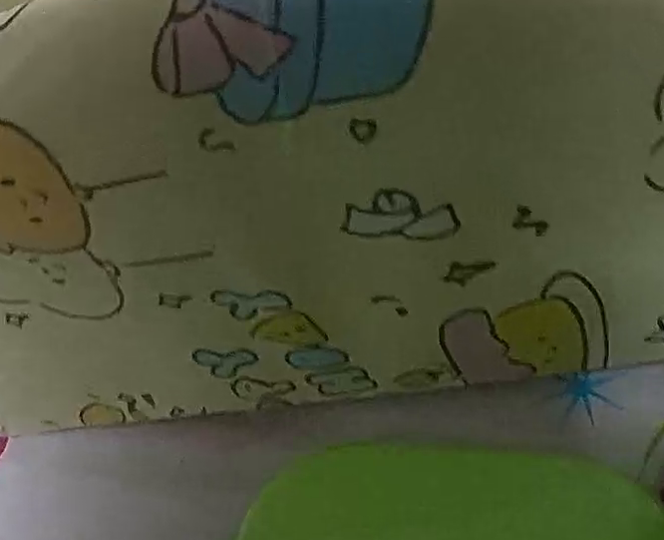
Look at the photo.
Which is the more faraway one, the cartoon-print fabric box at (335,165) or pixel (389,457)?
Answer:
pixel (389,457)
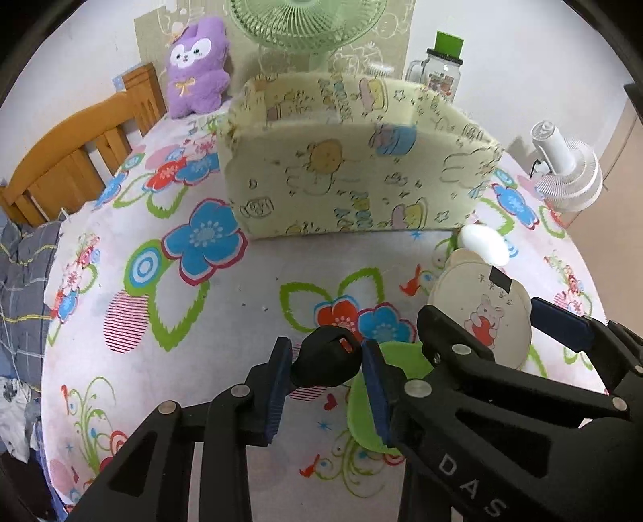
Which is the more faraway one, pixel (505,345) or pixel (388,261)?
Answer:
pixel (388,261)
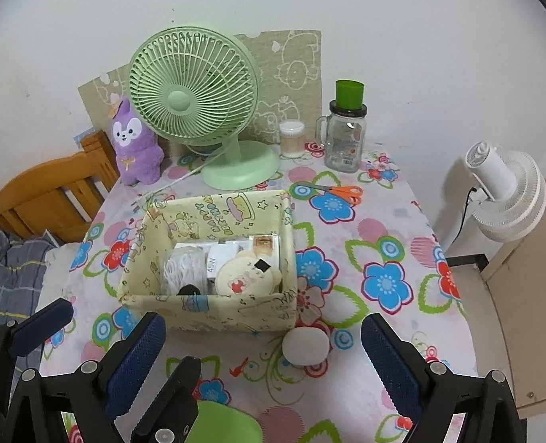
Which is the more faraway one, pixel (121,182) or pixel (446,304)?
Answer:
pixel (121,182)
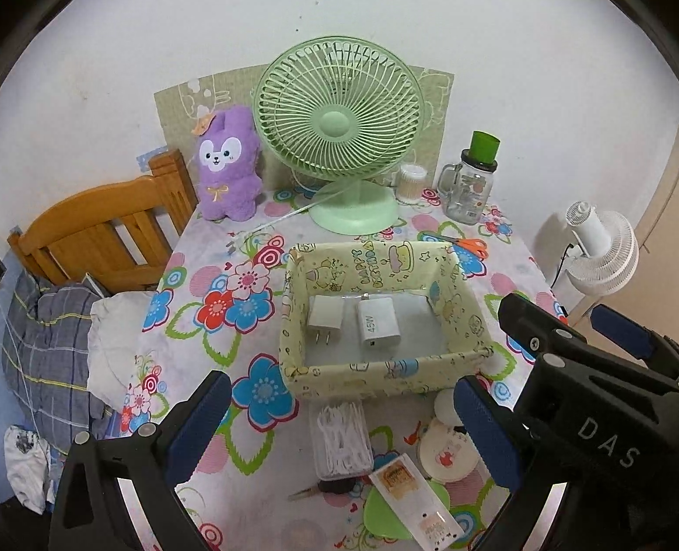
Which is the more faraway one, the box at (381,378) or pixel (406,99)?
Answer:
pixel (406,99)
